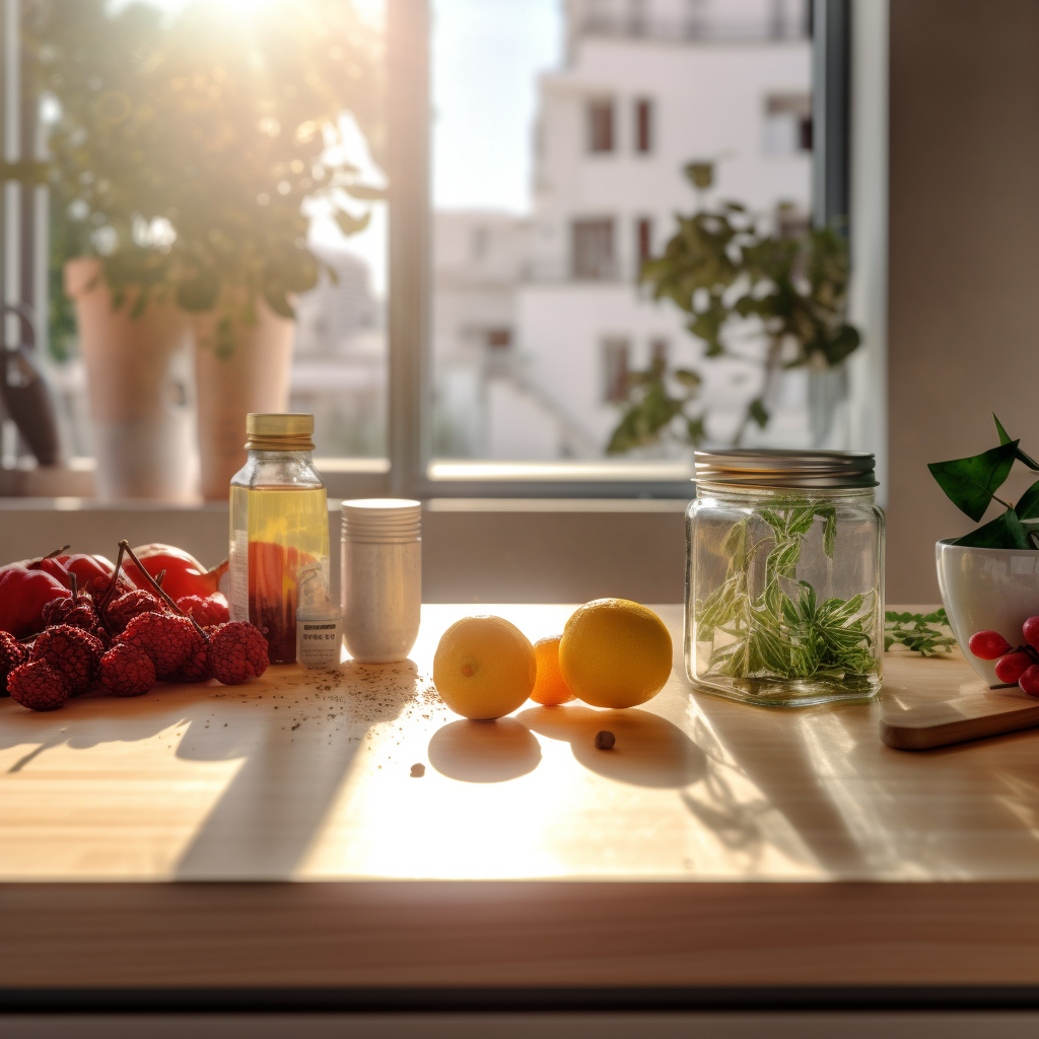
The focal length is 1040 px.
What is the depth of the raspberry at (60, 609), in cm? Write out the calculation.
Endpoints: (43, 606), (75, 606)
Real span ≈ 2.7 cm
Span in pixels = 75 - 43 = 32 px
Depth = focal length * real span / span in pixels = 1040 * 2.7 / 32 = 87.8 cm
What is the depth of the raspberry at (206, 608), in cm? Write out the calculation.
Endpoints: (179, 608), (228, 608)
Real span ≈ 4.4 cm
Span in pixels = 228 - 179 = 49 px
Depth = focal length * real span / span in pixels = 1040 * 4.4 / 49 = 93.4 cm
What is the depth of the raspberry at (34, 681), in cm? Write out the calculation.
Endpoints: (7, 687), (69, 687)
Real span ≈ 4.6 cm
Span in pixels = 69 - 7 = 62 px
Depth = focal length * real span / span in pixels = 1040 * 4.6 / 62 = 77.2 cm
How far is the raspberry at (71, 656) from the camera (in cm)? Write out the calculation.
Endpoints: (42, 632), (97, 682)
Real span ≈ 5.7 cm
Span in pixels = sqrt((97 - 42)^2 + (682 - 632)^2) = 74 px
Depth = focal length * real span / span in pixels = 1040 * 5.7 / 74 = 80.1 cm
